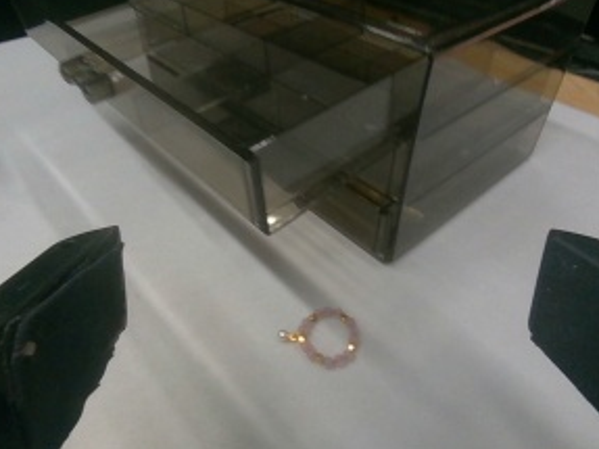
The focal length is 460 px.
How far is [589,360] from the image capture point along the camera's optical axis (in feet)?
0.26

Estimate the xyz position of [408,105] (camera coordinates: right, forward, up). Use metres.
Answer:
(0.039, 0.165, 0.043)

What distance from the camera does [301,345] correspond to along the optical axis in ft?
0.62

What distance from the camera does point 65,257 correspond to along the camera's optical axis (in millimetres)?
73

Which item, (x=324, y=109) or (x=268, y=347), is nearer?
(x=324, y=109)

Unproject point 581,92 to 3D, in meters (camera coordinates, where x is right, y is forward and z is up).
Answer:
(0.236, 0.388, 0.111)

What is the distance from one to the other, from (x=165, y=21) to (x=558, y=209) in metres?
0.25

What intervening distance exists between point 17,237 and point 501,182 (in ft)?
0.89

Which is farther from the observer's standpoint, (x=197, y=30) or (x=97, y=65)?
(x=197, y=30)

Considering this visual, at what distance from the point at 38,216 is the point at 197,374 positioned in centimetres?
14.2

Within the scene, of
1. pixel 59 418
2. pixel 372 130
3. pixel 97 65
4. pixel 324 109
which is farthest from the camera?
pixel 97 65

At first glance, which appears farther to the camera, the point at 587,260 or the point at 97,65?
the point at 97,65

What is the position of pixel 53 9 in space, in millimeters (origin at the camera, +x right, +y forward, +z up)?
(-146, 260, 127)

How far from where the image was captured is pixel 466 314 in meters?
0.20

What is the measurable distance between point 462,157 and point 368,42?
0.07 metres

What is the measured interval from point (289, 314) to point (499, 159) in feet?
0.47

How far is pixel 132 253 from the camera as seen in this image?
8.97 inches

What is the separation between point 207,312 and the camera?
202mm

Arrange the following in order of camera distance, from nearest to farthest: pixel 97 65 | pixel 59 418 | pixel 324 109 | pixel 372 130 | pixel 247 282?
pixel 59 418 < pixel 324 109 < pixel 372 130 < pixel 97 65 < pixel 247 282

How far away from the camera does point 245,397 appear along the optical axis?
17.3 centimetres

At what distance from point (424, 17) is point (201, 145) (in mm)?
196

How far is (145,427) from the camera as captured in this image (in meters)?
0.17

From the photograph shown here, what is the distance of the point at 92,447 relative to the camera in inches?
6.27
